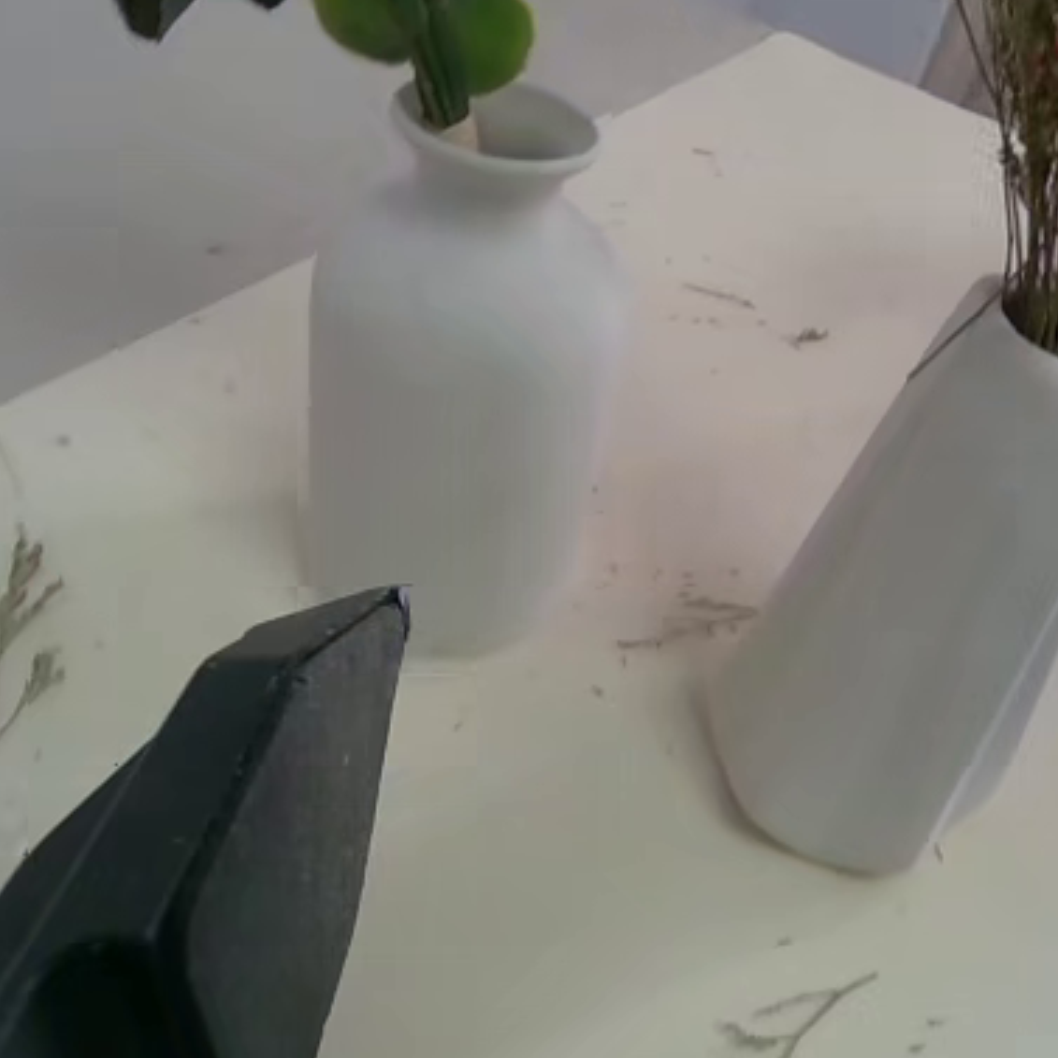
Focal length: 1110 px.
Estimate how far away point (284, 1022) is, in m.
0.072
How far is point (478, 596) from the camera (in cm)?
28.8
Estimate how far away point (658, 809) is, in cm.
28.1
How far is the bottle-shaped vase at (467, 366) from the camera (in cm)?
25.6
